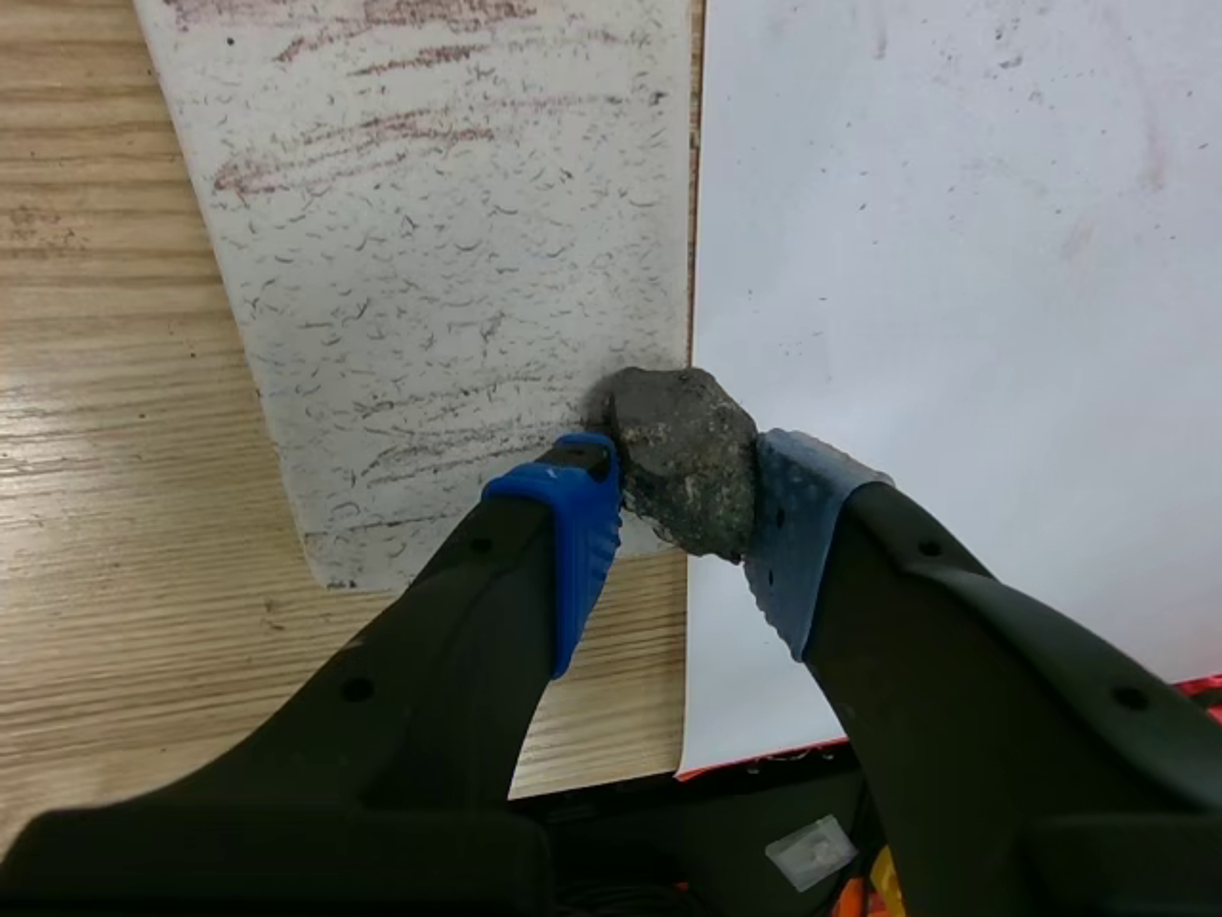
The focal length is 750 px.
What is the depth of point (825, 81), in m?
0.104
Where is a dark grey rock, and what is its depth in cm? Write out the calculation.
Position in the image: (684, 438)
Edge pixels: (623, 468), (754, 463)
Size in pixels = sqrt((754 - 623)**2 + (468 - 463)**2) = 131 px
Real size ~ 2.2 cm
Depth = focal length * real size / size in pixels = 750 * 2.2 / 131 = 12.6 cm
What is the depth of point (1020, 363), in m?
0.136
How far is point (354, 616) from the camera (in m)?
0.136
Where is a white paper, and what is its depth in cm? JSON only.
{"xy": [961, 237], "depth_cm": 12.1}
